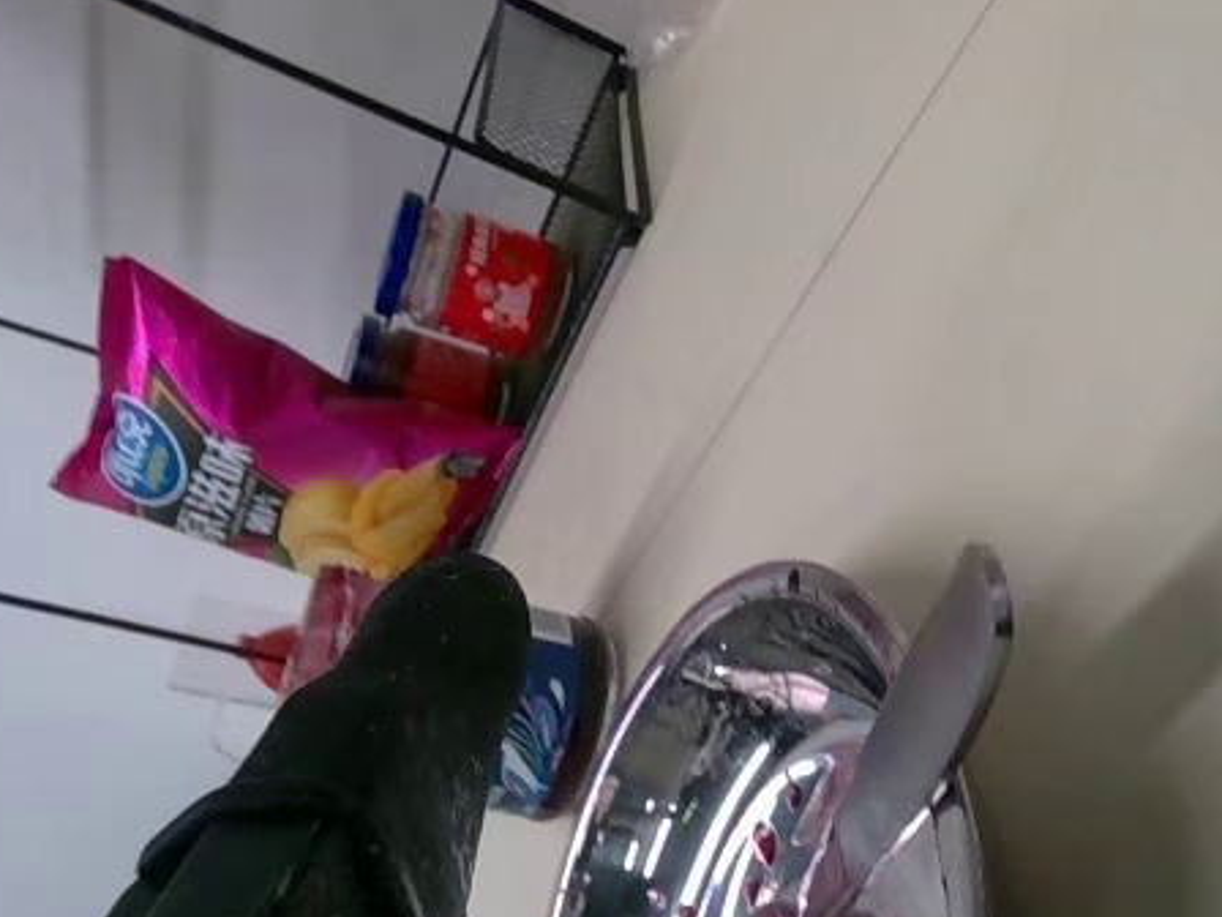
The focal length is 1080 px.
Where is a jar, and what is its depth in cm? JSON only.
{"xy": [465, 277], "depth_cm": 48.6}
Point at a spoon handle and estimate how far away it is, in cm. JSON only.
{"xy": [901, 790], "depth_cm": 11.9}
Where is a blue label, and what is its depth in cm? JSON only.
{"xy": [143, 454], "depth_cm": 47.6}
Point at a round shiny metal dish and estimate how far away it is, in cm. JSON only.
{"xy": [754, 700], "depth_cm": 19.0}
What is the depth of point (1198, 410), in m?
0.127
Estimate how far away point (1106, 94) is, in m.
0.165
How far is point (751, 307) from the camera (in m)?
0.287
